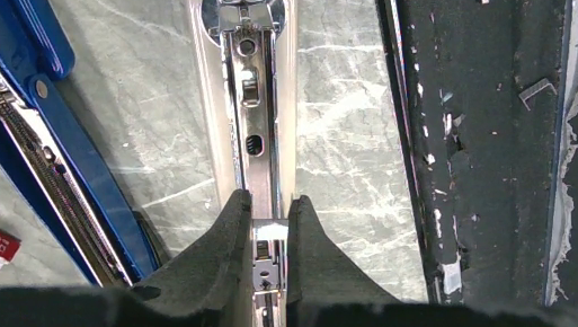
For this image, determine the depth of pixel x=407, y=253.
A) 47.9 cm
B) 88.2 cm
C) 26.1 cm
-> C
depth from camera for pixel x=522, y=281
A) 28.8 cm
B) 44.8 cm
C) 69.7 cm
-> A
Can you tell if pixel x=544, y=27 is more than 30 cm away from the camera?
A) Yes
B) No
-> B
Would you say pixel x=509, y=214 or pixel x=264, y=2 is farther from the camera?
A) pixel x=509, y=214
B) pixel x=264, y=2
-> A
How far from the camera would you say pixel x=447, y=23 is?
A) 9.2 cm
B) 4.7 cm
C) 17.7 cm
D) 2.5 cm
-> C
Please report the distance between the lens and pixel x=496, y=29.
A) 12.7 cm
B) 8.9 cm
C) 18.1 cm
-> C
